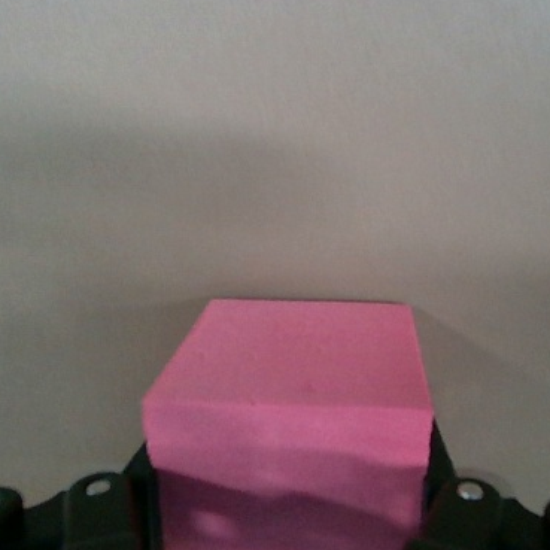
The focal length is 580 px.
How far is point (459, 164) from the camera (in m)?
0.159
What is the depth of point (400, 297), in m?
0.169
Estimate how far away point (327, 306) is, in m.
0.163
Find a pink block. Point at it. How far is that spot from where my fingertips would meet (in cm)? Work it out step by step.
Where the fingertips would meet: pixel (300, 452), depth ≈ 16.4 cm
Pink block: pixel (288, 413), depth ≈ 11.1 cm
Ahead = object depth - fingertip depth = 11.1 - 16.4 = -5.3 cm
Right of the fingertips ≈ 0.1 cm
Down from the fingertips ≈ -2.8 cm
Total distance = √(ahead² + right² + down²) = √((-5.3)² + 0.1² + (-2.8)²) = 6.0 cm
